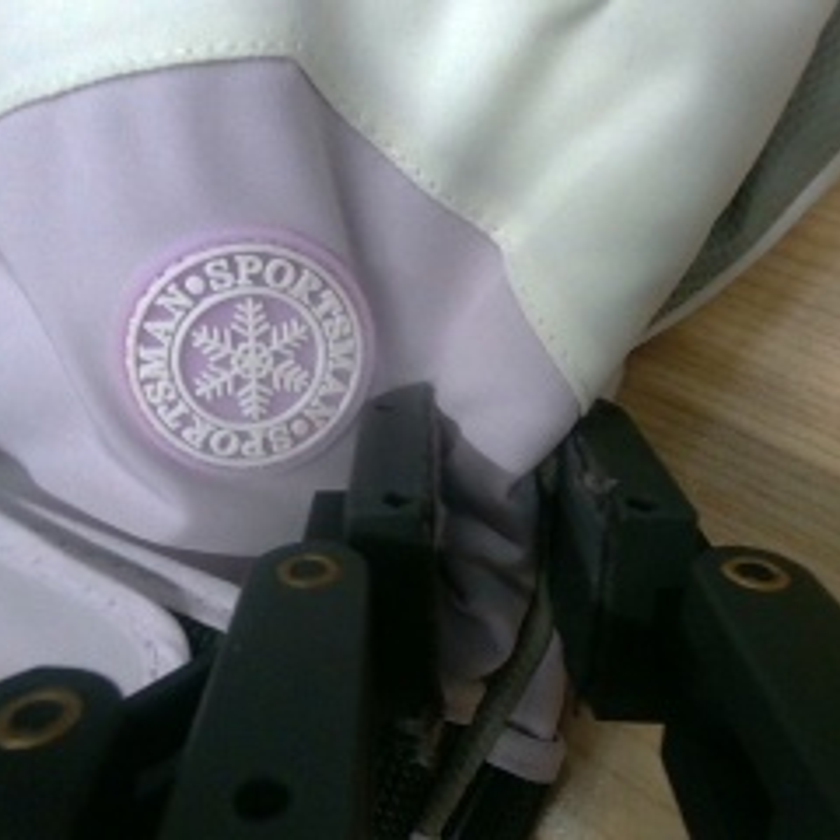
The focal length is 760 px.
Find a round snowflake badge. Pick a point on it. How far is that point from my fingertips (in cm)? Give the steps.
Where the fingertips would meet: at (472, 463), depth ≈ 11.2 cm
Round snowflake badge: at (246, 341), depth ≈ 8.4 cm
Ahead = object depth - fingertip depth = 8.4 - 11.2 = -2.8 cm
Right of the fingertips ≈ -2.7 cm
Down from the fingertips ≈ -1.5 cm
Straight-line distance = √(ahead² + right² + down²) = √((-2.8)² + (-2.7)² + (-1.5)²) = 4.2 cm
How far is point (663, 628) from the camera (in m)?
0.08
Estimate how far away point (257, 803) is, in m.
0.05
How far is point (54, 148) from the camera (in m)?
0.08
